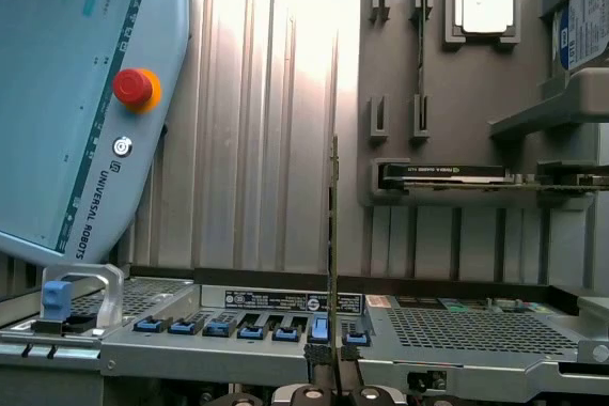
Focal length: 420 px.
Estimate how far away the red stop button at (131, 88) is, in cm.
32.3
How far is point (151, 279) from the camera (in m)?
0.384
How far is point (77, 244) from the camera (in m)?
0.362
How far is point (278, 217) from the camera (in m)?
0.387
